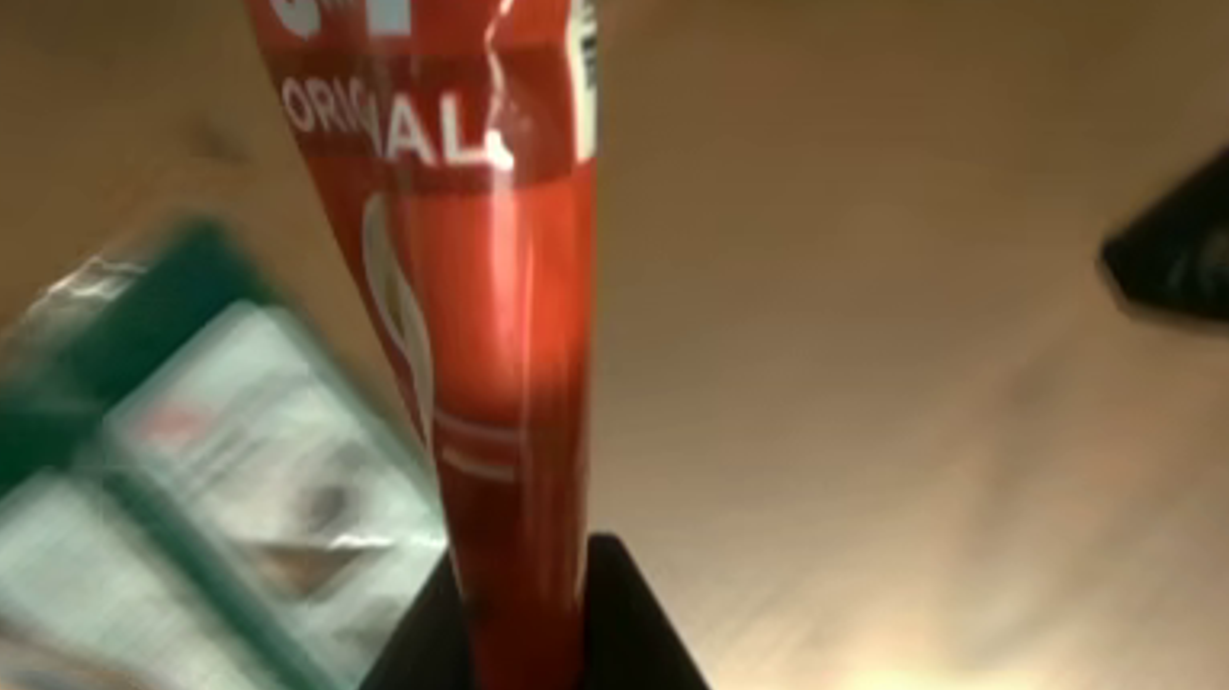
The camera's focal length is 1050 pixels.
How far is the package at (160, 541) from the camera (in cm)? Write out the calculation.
True span ≈ 12.3 cm
Opposite edges: (65, 652), (322, 353)
Span in pixels = √((322 − 65)² + (652 − 353)²) = 394 px
Distance = focal length × true span / span in pixels = 1050 × 12.3 / 394 = 32.8 cm
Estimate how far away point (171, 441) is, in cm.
33.1
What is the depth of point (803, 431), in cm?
36.0
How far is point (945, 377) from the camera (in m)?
0.365
